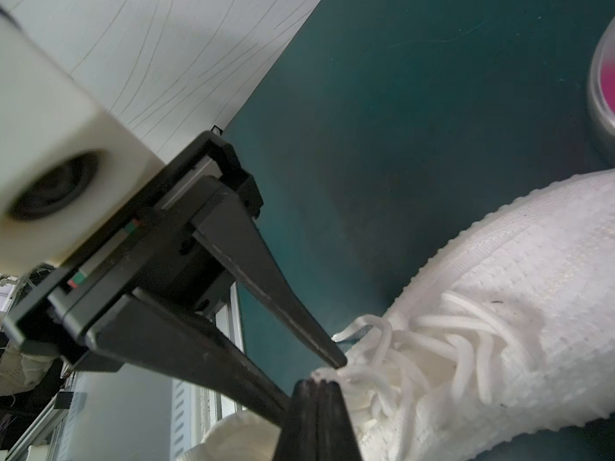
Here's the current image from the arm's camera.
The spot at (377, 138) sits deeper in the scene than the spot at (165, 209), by 0.176 metres.
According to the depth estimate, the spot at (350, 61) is 0.380 metres from the camera.
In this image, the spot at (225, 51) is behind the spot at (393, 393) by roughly 0.427 metres.
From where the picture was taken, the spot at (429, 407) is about 0.113 metres away.
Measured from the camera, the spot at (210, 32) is 0.522 metres away.
